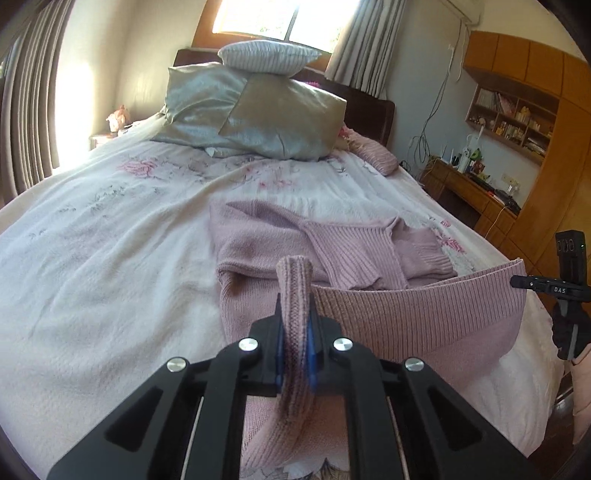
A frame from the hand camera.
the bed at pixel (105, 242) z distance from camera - 23 cm
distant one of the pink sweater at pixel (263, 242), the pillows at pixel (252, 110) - the pillows
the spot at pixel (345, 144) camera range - 107 cm
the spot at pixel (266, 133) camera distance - 71 cm
